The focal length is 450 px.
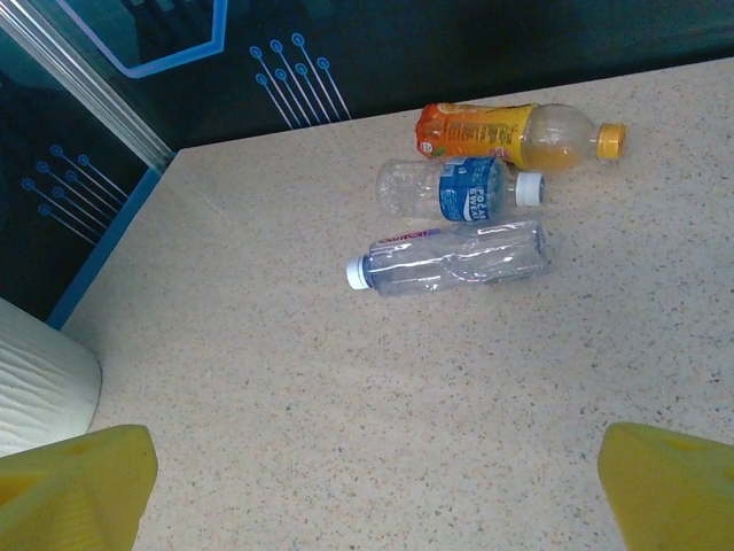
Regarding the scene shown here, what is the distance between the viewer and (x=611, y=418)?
1.027 ft

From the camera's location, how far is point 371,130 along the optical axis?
2.043 ft

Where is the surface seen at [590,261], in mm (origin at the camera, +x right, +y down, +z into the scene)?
(191, -16, 385)

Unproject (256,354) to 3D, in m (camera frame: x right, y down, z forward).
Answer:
(-0.120, 0.079, 0.481)

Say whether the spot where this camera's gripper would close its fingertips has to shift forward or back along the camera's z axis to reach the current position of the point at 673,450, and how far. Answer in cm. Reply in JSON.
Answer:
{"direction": "back", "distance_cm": 1.7}

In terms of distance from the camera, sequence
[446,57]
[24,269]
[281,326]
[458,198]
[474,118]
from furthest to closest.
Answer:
1. [24,269]
2. [446,57]
3. [281,326]
4. [474,118]
5. [458,198]

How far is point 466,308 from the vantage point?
408 mm

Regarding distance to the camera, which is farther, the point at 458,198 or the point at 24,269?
the point at 24,269

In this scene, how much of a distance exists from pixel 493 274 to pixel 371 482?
0.201 metres

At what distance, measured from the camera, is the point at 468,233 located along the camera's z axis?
1.274 feet

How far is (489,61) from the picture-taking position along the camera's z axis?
1.763 ft

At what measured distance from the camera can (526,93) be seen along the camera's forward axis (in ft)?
1.761

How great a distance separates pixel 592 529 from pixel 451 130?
0.371m

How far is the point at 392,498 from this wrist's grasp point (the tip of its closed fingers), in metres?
0.283

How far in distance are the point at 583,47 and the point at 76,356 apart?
2.270ft

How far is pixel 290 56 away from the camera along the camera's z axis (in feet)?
2.010

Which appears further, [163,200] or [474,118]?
[163,200]

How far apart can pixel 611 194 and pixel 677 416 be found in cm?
20.5

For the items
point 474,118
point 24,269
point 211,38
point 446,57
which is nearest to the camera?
point 474,118

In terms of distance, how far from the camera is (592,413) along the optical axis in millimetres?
319

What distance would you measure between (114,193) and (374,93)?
52.0cm

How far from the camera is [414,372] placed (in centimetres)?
39.4

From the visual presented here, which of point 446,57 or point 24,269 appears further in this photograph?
point 24,269

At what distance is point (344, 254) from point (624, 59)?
14.85 inches

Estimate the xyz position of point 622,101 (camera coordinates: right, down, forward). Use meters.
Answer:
(0.267, -0.188, 0.468)

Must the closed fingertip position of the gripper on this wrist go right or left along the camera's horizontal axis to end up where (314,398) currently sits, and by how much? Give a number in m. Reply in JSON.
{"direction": "left", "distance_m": 0.052}

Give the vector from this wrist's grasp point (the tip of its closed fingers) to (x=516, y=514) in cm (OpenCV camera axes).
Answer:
(10.0, 12.6, 21.1)
